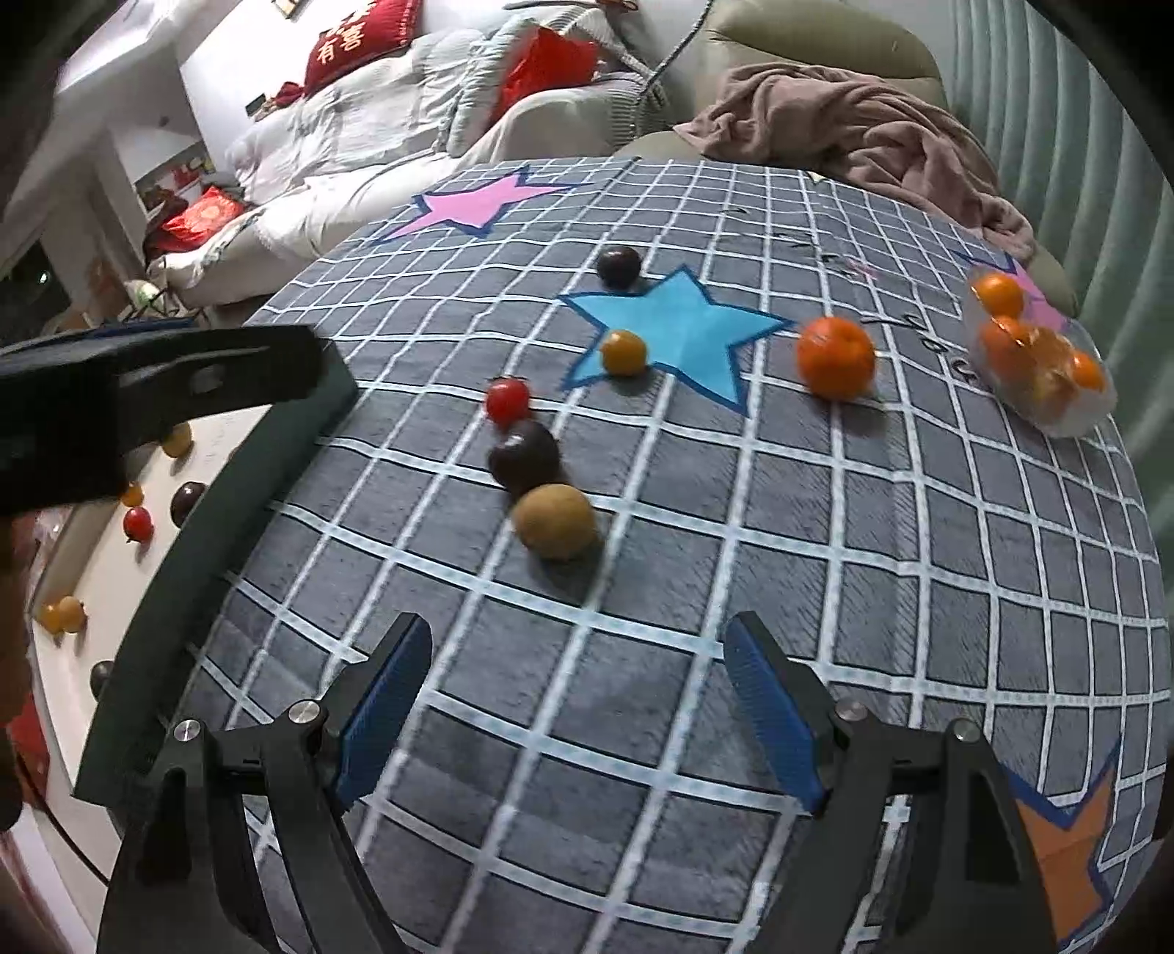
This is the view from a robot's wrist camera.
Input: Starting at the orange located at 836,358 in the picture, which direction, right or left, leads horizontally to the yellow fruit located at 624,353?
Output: left
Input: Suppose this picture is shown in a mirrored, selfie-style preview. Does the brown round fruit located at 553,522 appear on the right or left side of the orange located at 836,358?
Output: right
